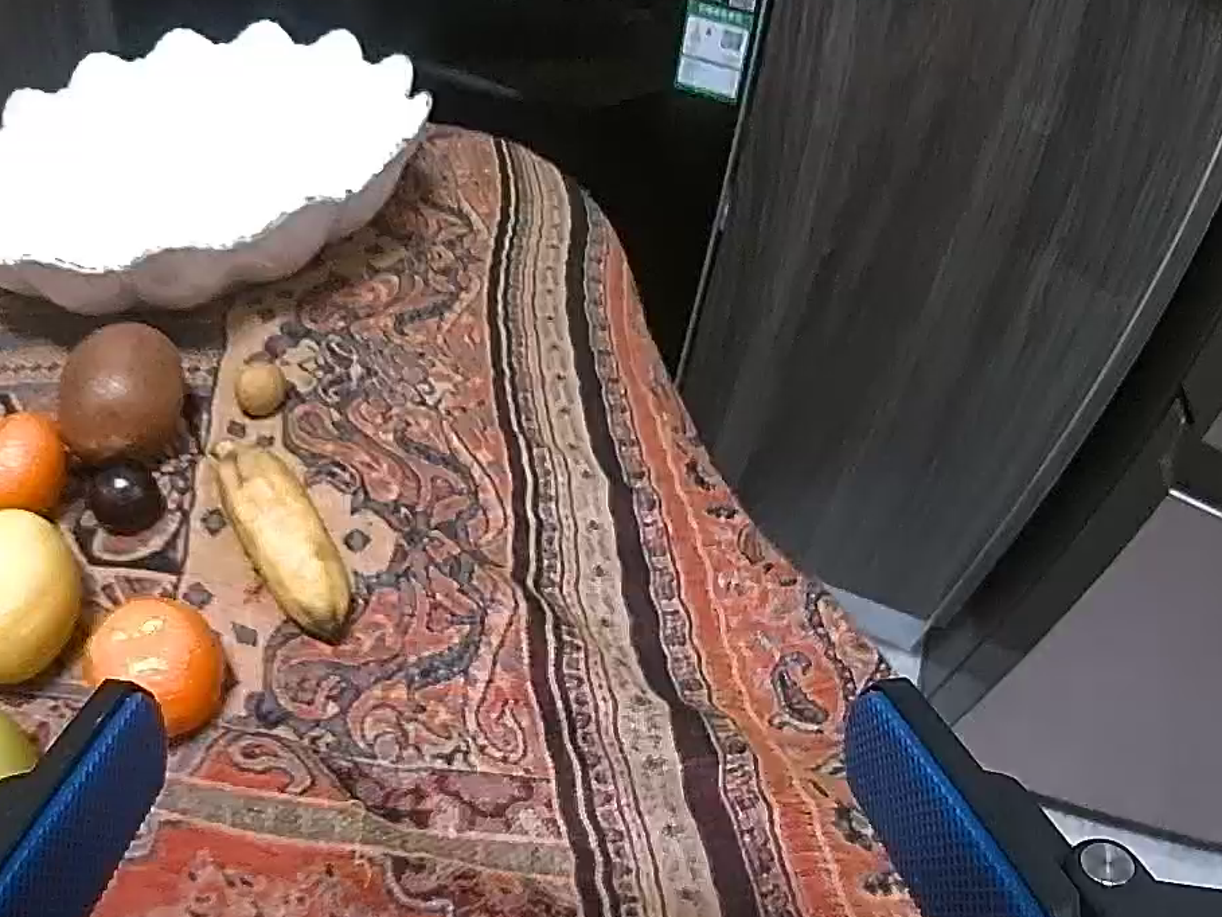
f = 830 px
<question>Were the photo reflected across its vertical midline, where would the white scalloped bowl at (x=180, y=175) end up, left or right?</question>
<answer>right</answer>
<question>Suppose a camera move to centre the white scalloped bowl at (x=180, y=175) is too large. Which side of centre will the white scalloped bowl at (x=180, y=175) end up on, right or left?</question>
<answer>right</answer>
